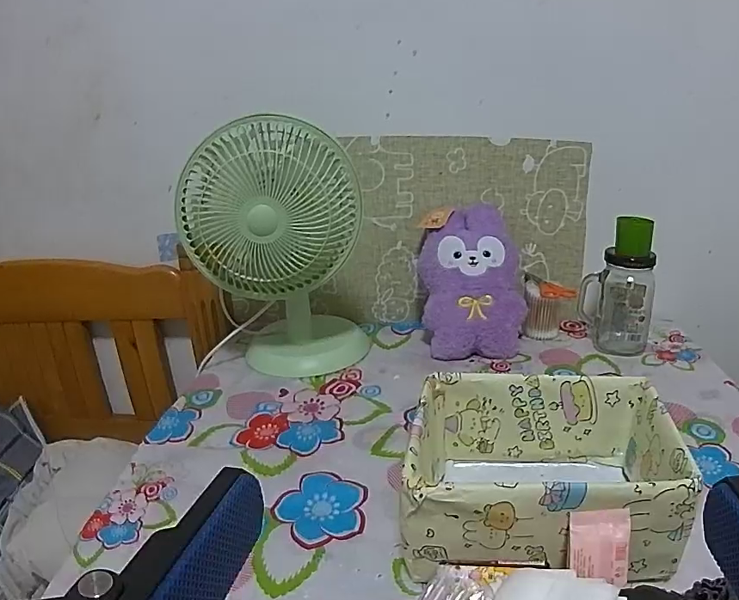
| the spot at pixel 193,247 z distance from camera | 23.1 inches. |
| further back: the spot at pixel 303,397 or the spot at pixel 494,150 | The spot at pixel 494,150. |
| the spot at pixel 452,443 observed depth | 17.6 inches. |
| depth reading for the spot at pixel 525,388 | 16.6 inches. |
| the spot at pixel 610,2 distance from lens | 24.5 inches. |
